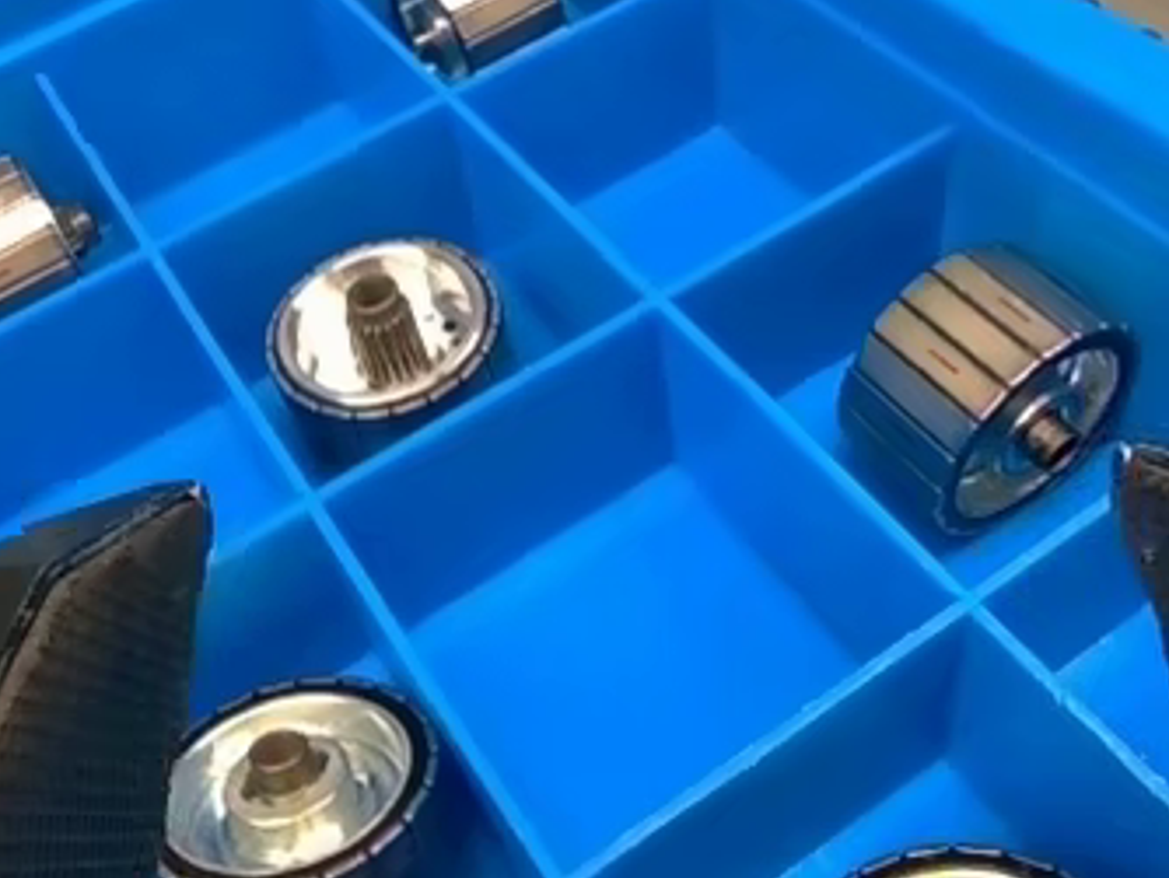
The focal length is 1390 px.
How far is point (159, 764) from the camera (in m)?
0.09
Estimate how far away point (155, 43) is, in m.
0.25
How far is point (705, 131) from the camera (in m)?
0.25
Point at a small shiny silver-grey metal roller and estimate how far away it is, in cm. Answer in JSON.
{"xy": [988, 372], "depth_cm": 17.1}
